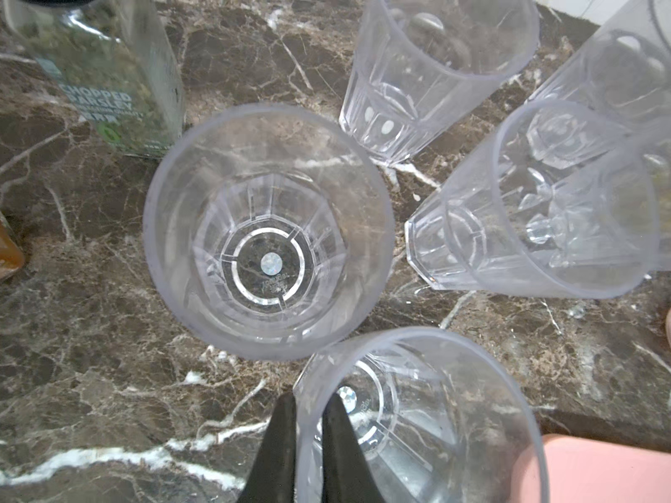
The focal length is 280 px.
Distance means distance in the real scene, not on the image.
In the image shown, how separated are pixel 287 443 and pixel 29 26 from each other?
0.510 ft

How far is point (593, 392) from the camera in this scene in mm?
222

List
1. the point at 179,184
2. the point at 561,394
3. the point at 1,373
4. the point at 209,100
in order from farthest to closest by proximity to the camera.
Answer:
1. the point at 561,394
2. the point at 209,100
3. the point at 1,373
4. the point at 179,184

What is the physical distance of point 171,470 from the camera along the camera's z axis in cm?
14.2

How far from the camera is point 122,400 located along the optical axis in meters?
0.142

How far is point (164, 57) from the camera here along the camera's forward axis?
5.29 inches

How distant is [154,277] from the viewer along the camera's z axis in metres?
0.081

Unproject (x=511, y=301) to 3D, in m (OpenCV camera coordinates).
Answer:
(0.127, 0.034, 0.220)

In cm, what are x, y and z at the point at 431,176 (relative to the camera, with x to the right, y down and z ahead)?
(7.2, -5.4, 22.5)

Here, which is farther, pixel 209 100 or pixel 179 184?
pixel 209 100

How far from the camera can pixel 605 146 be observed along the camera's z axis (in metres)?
0.151

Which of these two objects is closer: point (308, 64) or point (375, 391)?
point (375, 391)

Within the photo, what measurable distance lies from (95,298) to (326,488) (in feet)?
0.523

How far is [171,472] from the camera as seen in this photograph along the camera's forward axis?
142 mm

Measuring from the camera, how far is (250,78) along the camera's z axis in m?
0.202

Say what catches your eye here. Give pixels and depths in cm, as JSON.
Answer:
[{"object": "chopped parsley bottle", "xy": [113, 73], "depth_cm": 11.0}]

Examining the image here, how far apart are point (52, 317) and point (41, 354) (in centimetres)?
1.8

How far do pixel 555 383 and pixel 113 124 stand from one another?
31.9 cm
